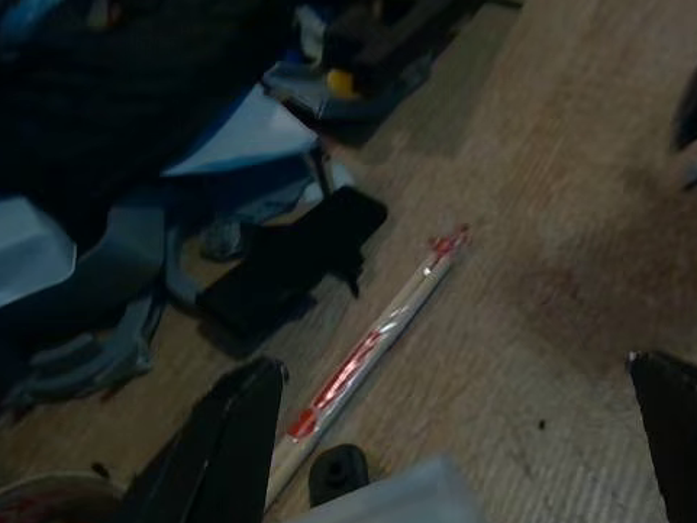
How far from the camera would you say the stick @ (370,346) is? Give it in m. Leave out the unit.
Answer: 0.227
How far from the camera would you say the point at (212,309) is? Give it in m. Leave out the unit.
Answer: 0.232
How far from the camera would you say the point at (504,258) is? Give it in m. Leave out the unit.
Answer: 0.245
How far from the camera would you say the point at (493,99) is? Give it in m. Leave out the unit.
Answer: 0.308
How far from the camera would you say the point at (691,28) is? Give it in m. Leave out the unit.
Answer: 0.325
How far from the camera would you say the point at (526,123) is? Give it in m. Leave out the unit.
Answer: 0.293
